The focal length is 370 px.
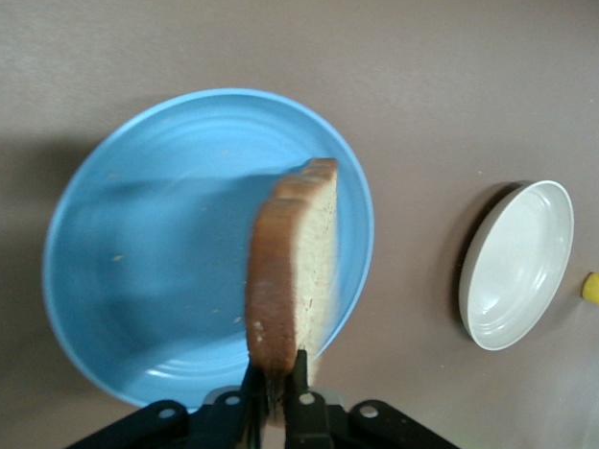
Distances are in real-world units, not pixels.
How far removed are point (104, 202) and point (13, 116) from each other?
0.054m

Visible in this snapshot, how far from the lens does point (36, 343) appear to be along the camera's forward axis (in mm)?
199

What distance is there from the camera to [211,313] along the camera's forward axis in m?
0.236

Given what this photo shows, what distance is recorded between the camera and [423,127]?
310 millimetres

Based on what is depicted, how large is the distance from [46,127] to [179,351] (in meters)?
0.144

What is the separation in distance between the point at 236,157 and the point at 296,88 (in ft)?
0.204

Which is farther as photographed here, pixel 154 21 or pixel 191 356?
pixel 191 356

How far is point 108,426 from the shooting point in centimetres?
10.3

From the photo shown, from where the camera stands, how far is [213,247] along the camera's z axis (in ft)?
0.745

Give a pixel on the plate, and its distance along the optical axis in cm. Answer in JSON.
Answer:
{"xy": [146, 274], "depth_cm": 21.0}

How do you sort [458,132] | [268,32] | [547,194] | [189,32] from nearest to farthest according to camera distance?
1. [189,32]
2. [268,32]
3. [458,132]
4. [547,194]

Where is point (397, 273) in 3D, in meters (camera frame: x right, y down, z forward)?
(0.090, 0.046, 0.340)

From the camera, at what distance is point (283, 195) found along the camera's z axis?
15.1 cm

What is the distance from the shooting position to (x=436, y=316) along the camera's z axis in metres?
0.390

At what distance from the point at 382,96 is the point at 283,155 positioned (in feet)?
0.321

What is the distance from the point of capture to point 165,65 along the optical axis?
0.654 feet

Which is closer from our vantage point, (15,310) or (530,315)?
(15,310)

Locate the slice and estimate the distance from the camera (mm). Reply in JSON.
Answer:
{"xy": [294, 266], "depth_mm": 126}

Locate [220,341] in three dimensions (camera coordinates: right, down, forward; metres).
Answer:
(-0.052, 0.077, 0.243)
